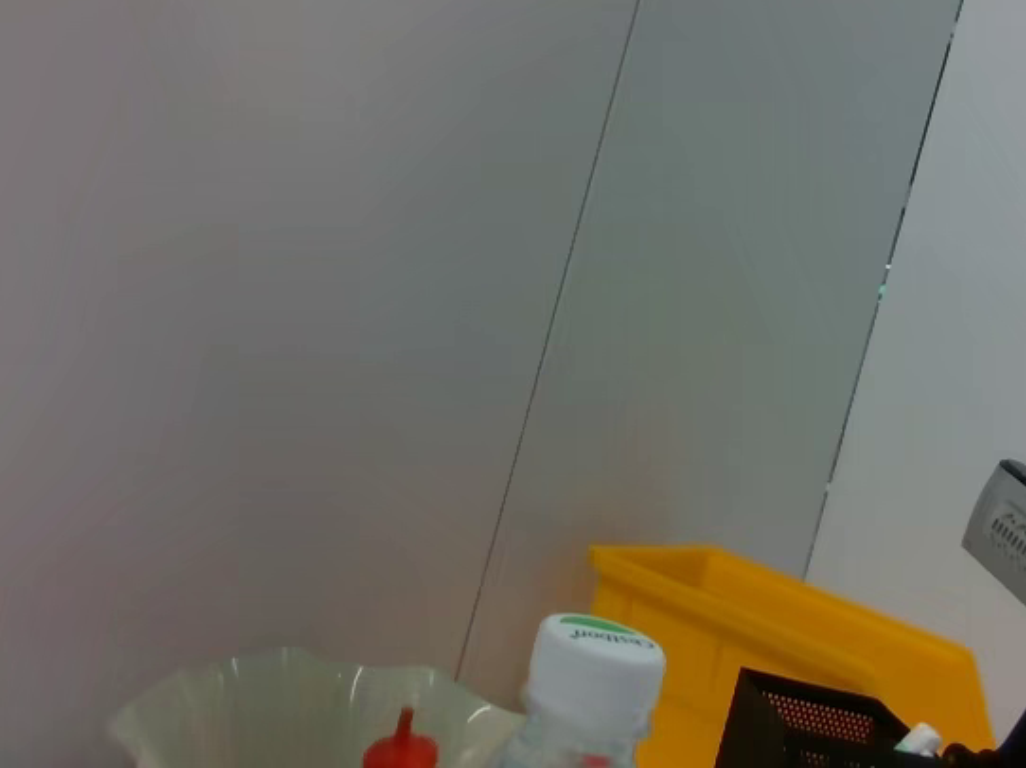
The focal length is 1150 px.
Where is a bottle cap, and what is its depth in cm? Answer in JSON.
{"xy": [595, 668], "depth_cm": 26.7}
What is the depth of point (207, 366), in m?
0.492
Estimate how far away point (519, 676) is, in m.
0.703
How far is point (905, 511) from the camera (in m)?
0.957
